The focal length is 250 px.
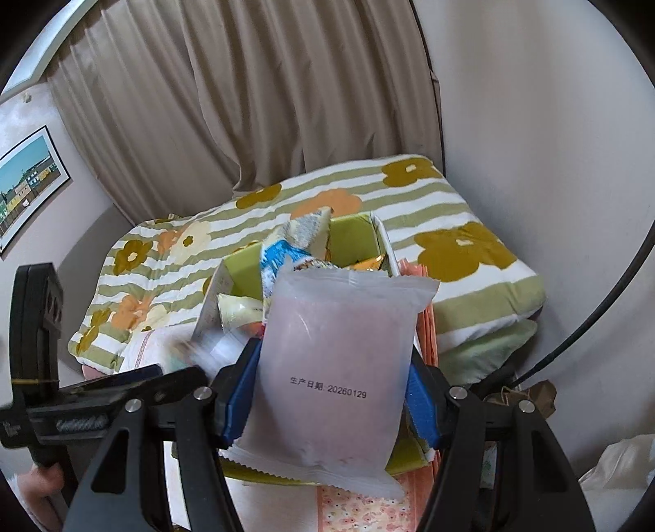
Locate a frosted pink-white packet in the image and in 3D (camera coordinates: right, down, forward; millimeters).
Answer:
(339, 368), at (4, 34, 94)

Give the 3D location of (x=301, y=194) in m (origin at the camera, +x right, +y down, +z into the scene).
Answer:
(-0.124, -0.392, 1.102)

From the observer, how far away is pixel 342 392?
0.090m

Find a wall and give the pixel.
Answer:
(553, 163)

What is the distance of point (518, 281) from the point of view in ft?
1.385

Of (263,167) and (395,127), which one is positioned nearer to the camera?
(395,127)

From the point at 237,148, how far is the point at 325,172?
507 millimetres

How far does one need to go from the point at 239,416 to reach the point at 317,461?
1.55 inches

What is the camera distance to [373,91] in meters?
0.991

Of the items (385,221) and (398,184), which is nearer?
(385,221)

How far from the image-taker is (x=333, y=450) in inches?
3.30

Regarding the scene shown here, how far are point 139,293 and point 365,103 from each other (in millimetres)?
1504

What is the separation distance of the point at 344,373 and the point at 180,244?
1.332 m

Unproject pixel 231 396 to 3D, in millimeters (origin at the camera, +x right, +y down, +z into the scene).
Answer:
(-32, 39, 72)

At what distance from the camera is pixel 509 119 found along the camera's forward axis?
0.499 meters

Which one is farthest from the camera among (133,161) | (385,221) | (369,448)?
(133,161)

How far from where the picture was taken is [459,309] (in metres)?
0.473

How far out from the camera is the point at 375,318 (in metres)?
0.103

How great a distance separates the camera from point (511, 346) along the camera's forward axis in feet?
1.600
